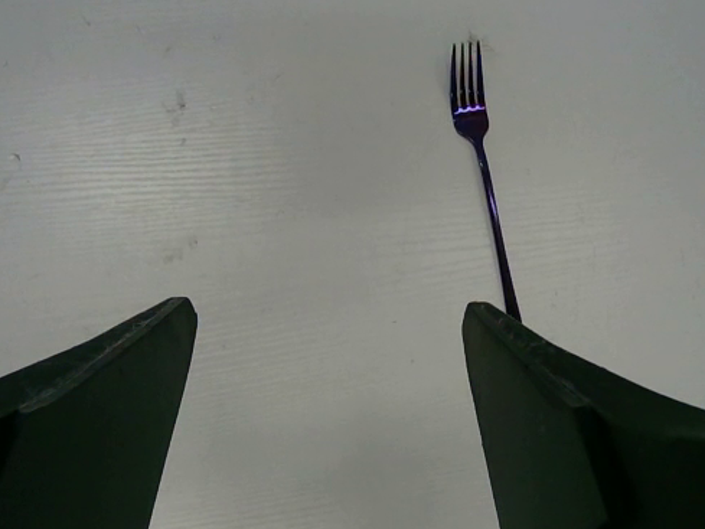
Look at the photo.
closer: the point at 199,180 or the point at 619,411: point at 619,411
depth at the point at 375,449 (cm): 33.7
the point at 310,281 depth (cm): 33.5
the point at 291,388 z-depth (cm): 33.1
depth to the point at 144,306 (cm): 31.8
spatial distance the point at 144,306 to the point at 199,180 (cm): 7.8
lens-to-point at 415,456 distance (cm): 34.1
